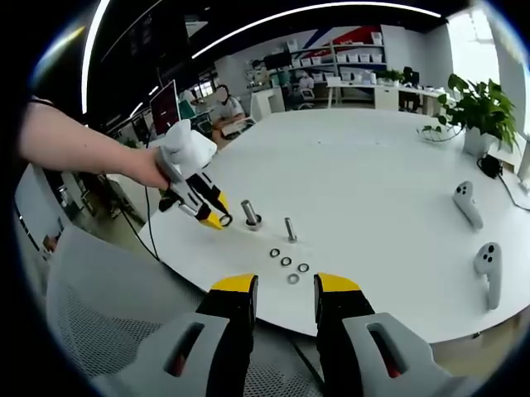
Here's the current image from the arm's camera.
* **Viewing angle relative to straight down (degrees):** 53
